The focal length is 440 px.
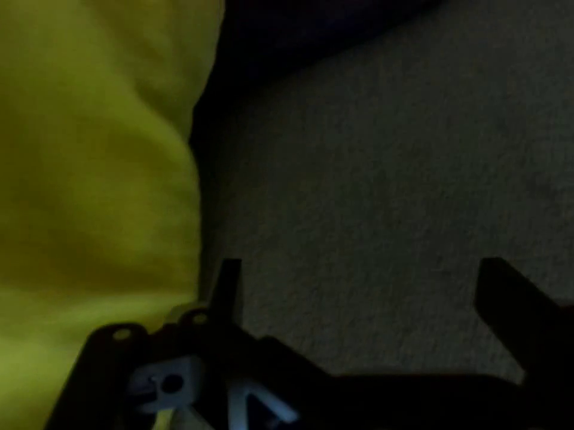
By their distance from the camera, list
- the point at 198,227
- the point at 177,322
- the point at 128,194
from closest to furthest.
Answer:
the point at 177,322 → the point at 128,194 → the point at 198,227

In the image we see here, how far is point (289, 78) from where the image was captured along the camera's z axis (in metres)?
0.316

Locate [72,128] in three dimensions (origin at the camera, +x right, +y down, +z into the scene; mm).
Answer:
(-87, -35, 176)

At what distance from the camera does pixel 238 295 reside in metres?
0.137

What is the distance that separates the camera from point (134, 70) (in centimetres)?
18.4

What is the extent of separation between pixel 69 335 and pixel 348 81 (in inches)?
8.75

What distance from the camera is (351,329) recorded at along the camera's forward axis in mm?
195

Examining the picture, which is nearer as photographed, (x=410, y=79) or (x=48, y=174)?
(x=48, y=174)

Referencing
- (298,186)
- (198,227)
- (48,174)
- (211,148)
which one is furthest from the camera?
(211,148)

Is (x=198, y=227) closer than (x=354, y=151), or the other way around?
(x=198, y=227)

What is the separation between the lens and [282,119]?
29.2cm

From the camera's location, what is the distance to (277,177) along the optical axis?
0.262 m

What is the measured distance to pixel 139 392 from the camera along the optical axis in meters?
0.107

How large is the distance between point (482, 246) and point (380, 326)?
0.057 metres

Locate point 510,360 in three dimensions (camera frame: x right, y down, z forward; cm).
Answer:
(8.5, 5.5, 16.8)

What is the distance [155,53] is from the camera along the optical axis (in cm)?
18.8

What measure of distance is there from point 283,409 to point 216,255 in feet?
0.546

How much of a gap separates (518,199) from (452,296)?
0.056m

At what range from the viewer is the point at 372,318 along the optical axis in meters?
0.194

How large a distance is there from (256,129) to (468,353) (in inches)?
7.45

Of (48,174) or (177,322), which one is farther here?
(48,174)

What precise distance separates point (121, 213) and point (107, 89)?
0.173 ft

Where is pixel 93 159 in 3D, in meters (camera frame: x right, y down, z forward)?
(-0.081, -0.023, 0.183)
